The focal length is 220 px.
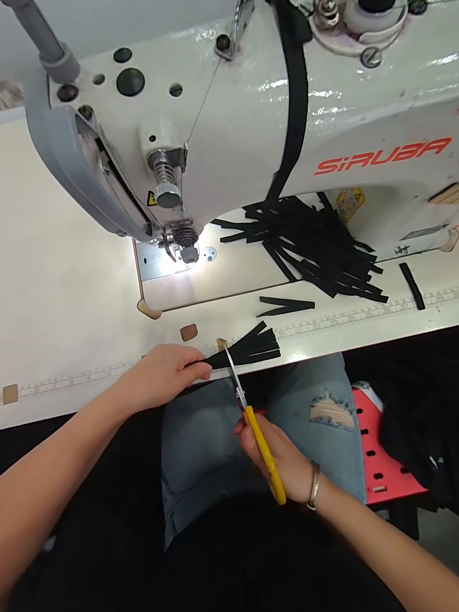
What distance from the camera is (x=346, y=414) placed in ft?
1.516

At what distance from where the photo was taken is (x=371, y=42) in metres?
0.119

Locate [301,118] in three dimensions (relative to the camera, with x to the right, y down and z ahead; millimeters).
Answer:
(42, -109, 129)

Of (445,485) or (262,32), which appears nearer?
(262,32)

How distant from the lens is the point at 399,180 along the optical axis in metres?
0.195

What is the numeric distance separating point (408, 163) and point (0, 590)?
48.3cm

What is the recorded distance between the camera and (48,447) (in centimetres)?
20.4

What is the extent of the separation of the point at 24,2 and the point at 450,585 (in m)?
0.500

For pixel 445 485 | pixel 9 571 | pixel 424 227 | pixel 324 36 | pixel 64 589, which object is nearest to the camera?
pixel 324 36

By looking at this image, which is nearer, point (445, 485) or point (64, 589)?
point (64, 589)

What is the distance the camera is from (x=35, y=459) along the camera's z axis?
20.0 centimetres

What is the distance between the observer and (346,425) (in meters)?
0.452

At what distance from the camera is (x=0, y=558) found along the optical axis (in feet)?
0.593

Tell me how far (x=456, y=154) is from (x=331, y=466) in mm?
482

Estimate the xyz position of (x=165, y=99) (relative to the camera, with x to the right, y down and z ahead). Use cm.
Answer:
(-3.7, -11.8, 12.6)

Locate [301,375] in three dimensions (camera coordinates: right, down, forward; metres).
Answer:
(0.169, 0.164, 0.517)

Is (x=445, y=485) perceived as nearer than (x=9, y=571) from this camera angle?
No

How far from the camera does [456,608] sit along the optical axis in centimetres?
18.8

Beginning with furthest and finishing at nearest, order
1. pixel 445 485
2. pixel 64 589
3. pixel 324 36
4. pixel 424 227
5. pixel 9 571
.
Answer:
pixel 445 485
pixel 64 589
pixel 424 227
pixel 9 571
pixel 324 36

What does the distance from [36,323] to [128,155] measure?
0.342 m

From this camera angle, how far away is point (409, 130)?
144 millimetres

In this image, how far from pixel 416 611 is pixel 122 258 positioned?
49.7cm

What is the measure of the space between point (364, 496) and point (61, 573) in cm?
52.3
